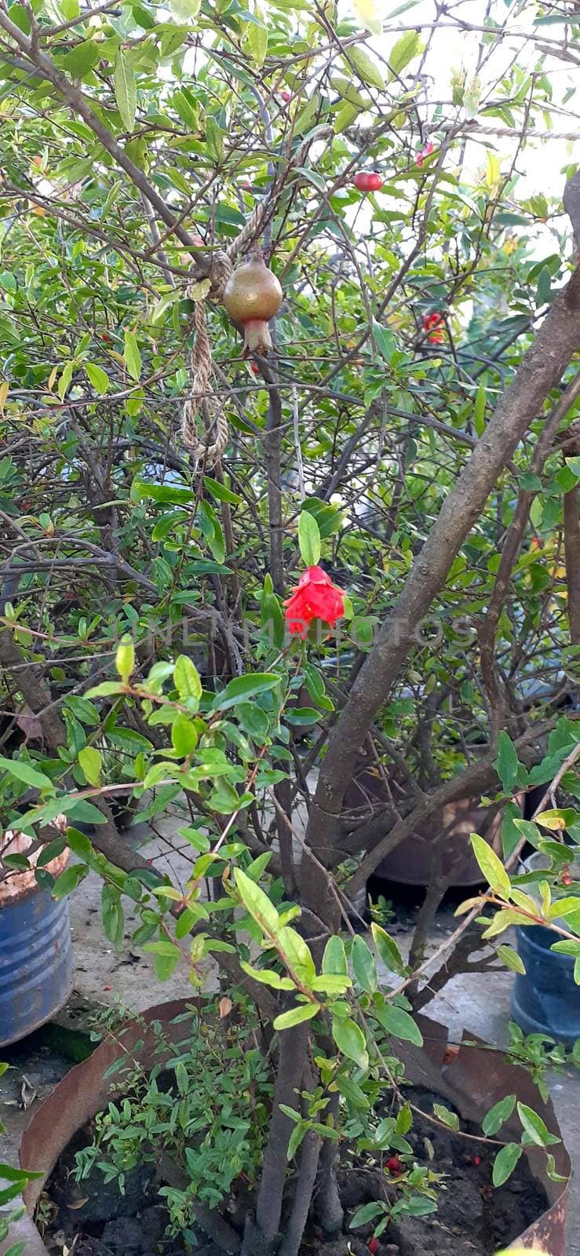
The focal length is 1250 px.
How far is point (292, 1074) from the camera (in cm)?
99.2
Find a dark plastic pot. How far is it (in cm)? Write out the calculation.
Position in the image: (426, 833)
Edge pixels: (345, 803), (500, 853)
Span in the image = sqrt((500 - 345)^2 + (853 - 803)^2) = 163 px
True span: about 25.1 cm
Depth = focal length * true span / span in the image = 1250 * 25.1 / 163 = 192.5 cm
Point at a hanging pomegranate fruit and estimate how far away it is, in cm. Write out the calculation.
Position in the image: (253, 301)
Edge pixels: (253, 254), (257, 352)
Span in the image = sqrt((257 - 253)^2 + (352 - 254)^2) = 98 px
True span: about 6.8 cm
Depth = focal length * true span / span in the image = 1250 * 6.8 / 98 = 86.7 cm
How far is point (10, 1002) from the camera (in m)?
1.548
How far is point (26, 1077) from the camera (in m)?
1.547
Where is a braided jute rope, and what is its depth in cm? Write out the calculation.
Position in the image: (203, 358)
Edge pixels: (196, 466), (259, 205)
Span in the image = sqrt((259 - 196)^2 + (466 - 205)^2) = 268 px
True span: about 18.4 cm
Depth = focal length * true span / span in the image = 1250 * 18.4 / 268 = 85.8 cm
